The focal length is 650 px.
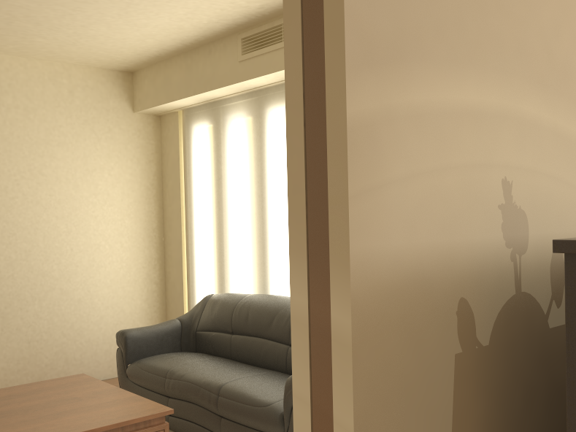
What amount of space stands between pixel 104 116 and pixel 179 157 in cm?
82

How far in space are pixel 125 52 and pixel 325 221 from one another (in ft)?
17.3

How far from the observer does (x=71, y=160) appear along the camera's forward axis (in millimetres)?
6022

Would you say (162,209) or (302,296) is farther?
(162,209)

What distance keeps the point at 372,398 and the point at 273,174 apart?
14.9ft

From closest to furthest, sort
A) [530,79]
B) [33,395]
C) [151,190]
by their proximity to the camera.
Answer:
[530,79] → [33,395] → [151,190]

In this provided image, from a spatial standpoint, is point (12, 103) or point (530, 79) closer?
point (530, 79)

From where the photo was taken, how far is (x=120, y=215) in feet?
20.8

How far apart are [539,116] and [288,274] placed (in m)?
4.17

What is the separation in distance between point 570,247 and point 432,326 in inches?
8.0

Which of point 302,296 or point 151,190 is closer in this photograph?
point 302,296

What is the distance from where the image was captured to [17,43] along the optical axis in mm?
5294

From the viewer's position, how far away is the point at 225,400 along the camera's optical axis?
408cm

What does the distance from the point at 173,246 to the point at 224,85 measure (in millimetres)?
1939

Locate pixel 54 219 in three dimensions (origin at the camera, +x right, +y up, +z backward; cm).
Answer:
(-214, -3, -590)

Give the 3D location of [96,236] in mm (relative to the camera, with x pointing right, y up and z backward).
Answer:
(-1831, -199, -6169)

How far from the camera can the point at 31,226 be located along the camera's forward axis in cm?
576

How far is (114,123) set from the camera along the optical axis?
6.32 metres

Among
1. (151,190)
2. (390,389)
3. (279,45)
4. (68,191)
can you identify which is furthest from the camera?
(151,190)

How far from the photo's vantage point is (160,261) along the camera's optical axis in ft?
21.7

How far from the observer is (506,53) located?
3.34 feet

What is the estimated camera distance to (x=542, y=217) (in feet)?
3.57

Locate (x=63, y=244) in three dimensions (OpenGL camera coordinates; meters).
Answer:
(-2.07, -0.26, -5.96)
